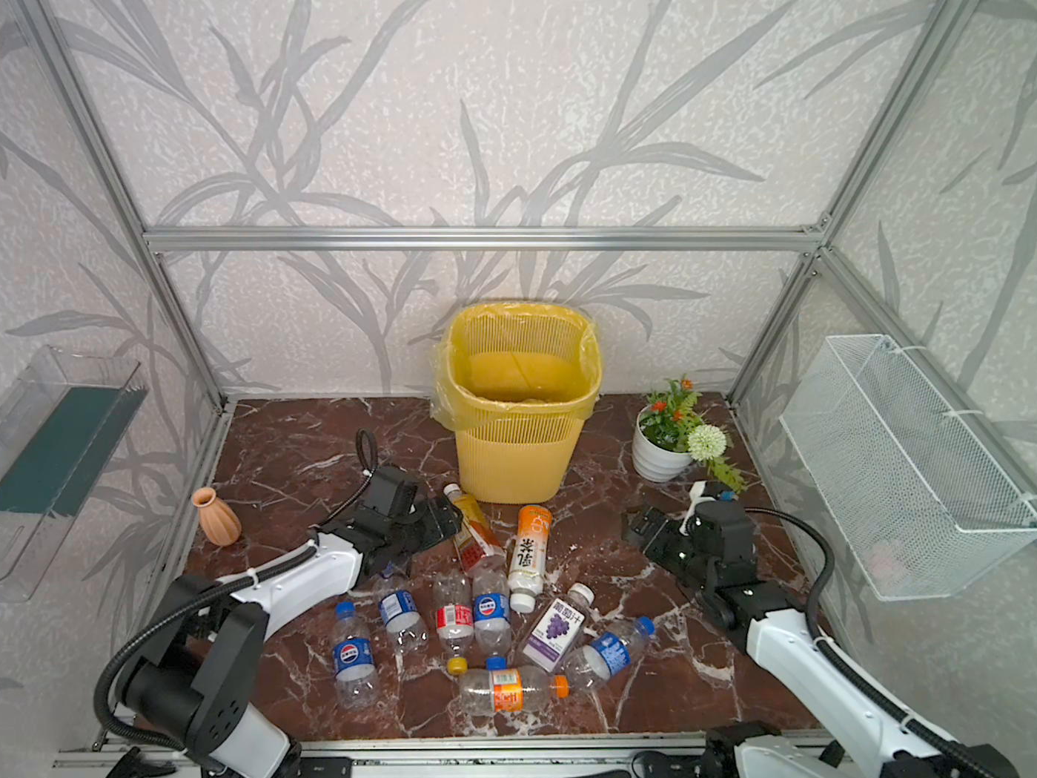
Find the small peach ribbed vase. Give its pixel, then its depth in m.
(219, 522), 0.937 m
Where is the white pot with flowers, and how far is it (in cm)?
(669, 436), 105.5 cm
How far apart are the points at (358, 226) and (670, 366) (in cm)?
73.3
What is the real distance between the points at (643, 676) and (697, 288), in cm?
72.4
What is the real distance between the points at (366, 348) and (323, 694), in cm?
68.1
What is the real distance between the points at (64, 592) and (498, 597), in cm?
65.0
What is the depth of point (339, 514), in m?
0.721
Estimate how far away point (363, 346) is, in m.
1.167
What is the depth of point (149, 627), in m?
0.431
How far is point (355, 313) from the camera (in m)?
1.100
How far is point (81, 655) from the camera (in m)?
0.832
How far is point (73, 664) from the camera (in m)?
0.813
